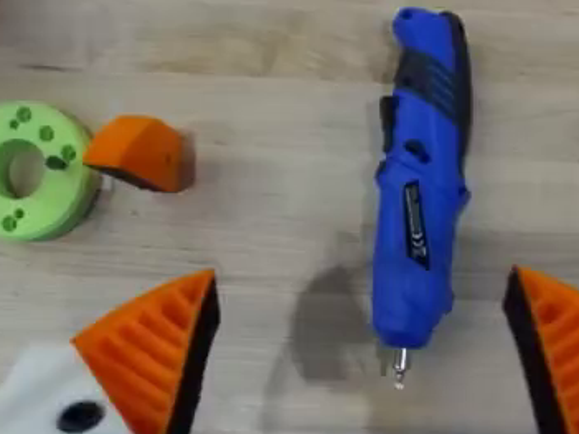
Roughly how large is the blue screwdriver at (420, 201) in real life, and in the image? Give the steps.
Physical span: about 20.2 cm
Opposite edges: (414, 349), (429, 10)
Span in pixels = sqrt((429 - 414)^2 + (349 - 10)^2) = 339 px
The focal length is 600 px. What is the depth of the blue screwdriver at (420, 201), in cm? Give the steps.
Distance = focal length * physical span / span in pixels = 600 * 20.2 / 339 = 35.8 cm
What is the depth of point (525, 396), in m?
0.38
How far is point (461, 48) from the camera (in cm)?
36.2
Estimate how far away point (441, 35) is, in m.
0.36
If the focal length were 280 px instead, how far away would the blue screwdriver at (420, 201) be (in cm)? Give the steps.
Distance = focal length * physical span / span in pixels = 280 * 20.2 / 339 = 16.7 cm
